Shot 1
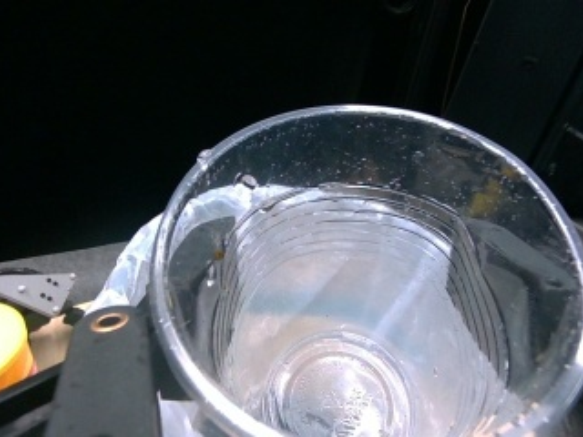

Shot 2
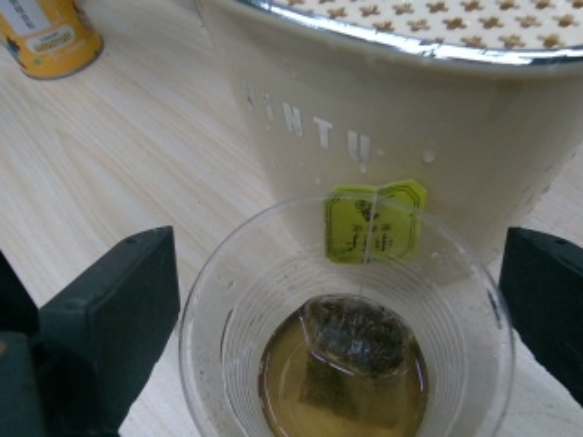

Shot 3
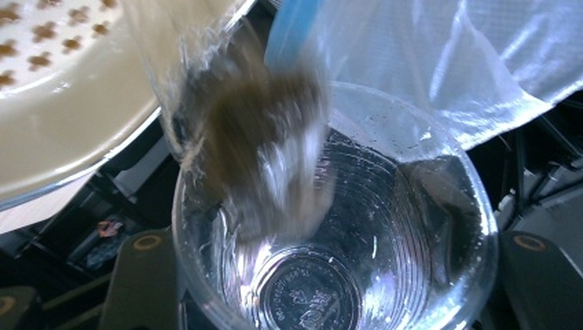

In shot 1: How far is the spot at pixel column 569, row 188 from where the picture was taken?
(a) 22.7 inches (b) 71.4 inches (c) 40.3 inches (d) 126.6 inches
b
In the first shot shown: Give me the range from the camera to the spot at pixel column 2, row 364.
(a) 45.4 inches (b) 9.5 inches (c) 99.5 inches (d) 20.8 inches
b
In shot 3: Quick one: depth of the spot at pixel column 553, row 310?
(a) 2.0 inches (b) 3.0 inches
a
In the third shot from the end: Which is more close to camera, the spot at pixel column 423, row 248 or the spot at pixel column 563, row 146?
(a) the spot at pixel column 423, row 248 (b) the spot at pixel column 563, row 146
a
